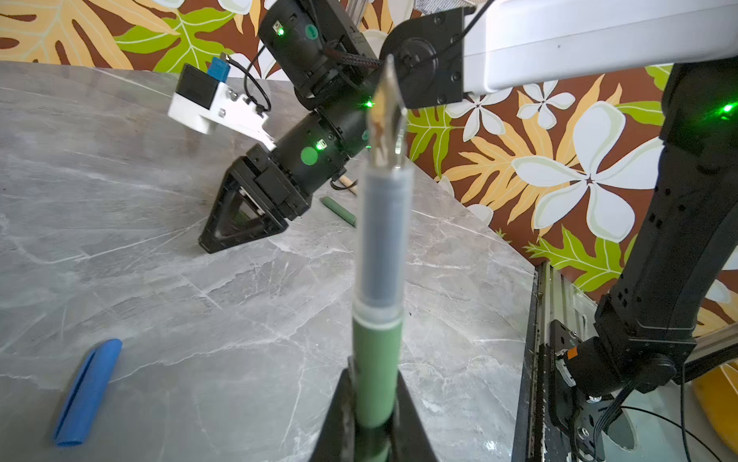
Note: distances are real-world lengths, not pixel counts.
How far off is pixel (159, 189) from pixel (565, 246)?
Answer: 758 millimetres
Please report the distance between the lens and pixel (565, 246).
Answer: 619 millimetres
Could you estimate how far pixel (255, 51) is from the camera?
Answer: 561 millimetres
